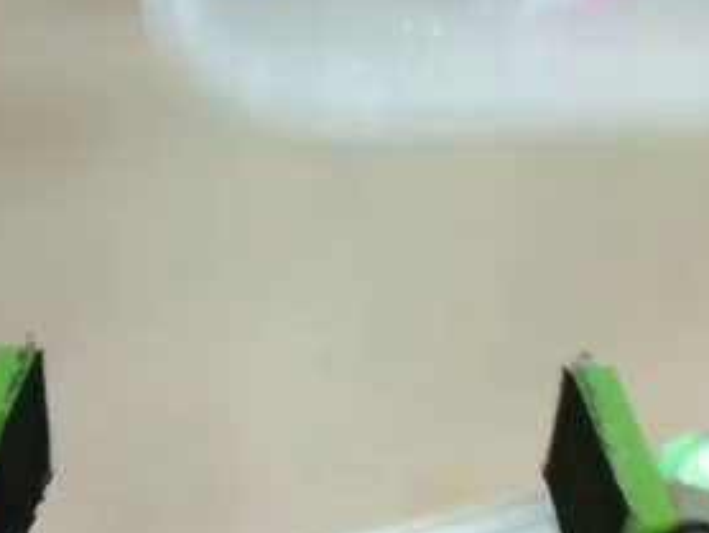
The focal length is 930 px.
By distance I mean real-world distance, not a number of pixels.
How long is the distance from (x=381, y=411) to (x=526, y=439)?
0.342 ft

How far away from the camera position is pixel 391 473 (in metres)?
0.517

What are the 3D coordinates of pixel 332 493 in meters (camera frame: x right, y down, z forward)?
(-0.010, 0.127, 0.509)

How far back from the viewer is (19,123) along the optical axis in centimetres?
37.1

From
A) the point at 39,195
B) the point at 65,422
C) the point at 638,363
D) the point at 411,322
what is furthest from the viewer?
the point at 638,363

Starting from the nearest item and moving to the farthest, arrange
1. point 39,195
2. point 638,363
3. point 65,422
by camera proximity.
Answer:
point 39,195 < point 65,422 < point 638,363

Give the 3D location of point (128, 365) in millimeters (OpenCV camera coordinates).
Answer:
(-107, 49, 434)

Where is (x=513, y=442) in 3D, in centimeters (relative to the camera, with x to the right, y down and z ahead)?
(9.6, 10.6, 54.2)

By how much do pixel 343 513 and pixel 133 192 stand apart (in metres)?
0.229

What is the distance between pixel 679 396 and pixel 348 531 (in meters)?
0.233

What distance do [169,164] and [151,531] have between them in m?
0.205

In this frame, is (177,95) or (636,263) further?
(636,263)

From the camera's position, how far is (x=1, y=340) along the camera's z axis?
0.406 m

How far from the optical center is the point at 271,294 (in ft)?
1.460

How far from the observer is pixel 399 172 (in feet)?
1.457

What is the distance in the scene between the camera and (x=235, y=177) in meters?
0.415

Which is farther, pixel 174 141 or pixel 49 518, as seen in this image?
pixel 49 518

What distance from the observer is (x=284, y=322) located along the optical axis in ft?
1.489

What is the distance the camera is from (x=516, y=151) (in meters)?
0.463

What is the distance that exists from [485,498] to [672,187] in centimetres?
21.5

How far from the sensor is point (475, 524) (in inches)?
30.00

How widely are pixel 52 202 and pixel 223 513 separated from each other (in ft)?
0.657

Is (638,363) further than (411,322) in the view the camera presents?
Yes
